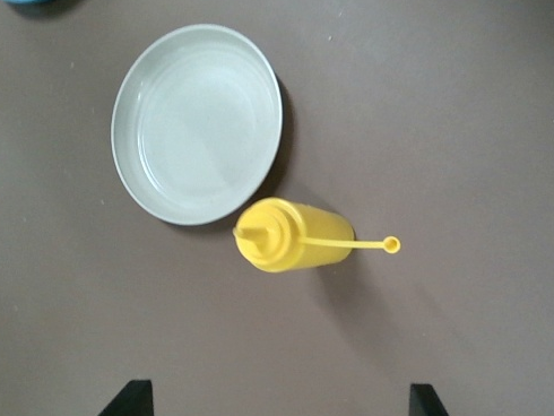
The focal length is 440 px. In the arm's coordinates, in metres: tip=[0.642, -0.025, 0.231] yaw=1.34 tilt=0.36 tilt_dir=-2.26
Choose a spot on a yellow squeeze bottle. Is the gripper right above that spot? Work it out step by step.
Yellow squeeze bottle: pixel (282, 236)
Going straight down, the gripper lands at: (385, 310)
Error right in the image ≈ -0.040 m
Error up in the image ≈ 0.061 m
Image right, in the arm's axes = (cos(yaw), sin(yaw)) = (cos(1.34), sin(1.34)) = (0.229, 0.973)
Image up, in the arm's axes = (-sin(yaw), cos(yaw)) = (-0.973, 0.229)
Move = error right × image right + error up × image up = -0.040 × (0.229, 0.973) + 0.061 × (-0.973, 0.229) = (-0.069, -0.025) m
New position = tip + move = (0.642, -0.025) + (-0.069, -0.025) = (0.573, -0.050) m
Length of the move = √((-0.069)² + (-0.025)²) = 0.073 m
Lined up (within 0.02 m)? 0.073 ≥ 0.02, so no
